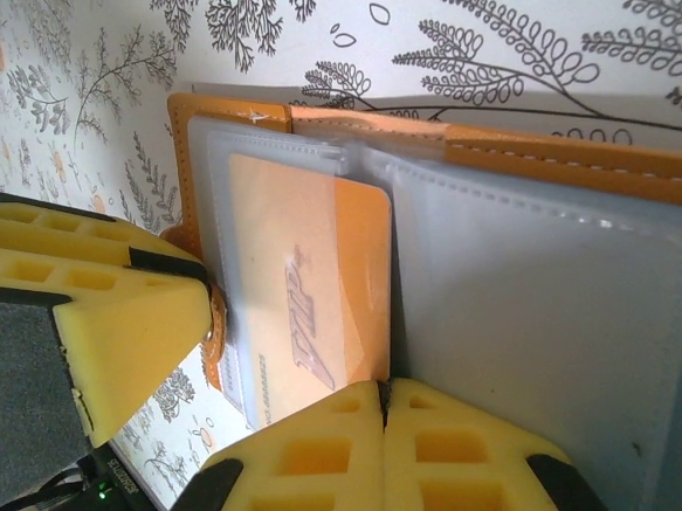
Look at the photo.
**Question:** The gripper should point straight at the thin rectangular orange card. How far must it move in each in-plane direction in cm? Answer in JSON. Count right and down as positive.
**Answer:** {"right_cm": -2, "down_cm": -3}

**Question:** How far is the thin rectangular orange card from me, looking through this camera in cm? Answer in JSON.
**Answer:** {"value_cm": 10}

